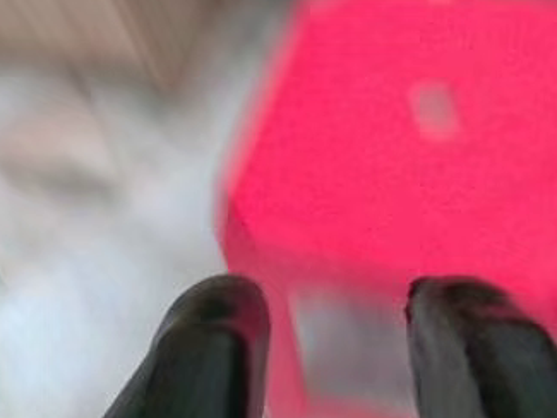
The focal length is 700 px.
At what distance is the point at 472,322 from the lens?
0.243 ft

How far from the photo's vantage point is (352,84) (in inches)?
19.81

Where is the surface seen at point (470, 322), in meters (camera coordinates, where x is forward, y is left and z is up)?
(0.074, -0.021, -0.013)

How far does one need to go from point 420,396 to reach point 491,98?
16.33 inches

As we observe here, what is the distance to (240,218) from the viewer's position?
461mm

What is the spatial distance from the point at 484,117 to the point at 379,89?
77 mm

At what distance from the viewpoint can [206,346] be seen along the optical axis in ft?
0.225

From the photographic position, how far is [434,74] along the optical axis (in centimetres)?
49.3

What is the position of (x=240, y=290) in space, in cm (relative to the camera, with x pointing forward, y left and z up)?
(8.3, 0.5, -1.0)

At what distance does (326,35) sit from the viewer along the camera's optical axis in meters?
0.541

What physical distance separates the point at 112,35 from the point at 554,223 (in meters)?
0.814

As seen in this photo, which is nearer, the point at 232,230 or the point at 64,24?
the point at 232,230

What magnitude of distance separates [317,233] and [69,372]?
0.615 meters

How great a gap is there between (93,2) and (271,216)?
68.1cm

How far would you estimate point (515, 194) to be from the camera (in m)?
0.428

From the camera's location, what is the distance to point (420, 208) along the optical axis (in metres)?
0.434

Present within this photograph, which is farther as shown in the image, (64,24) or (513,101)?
(64,24)

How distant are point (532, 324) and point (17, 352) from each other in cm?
98.9

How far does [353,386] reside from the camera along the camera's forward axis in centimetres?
83.7

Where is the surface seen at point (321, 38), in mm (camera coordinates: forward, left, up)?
(540, -33, 130)
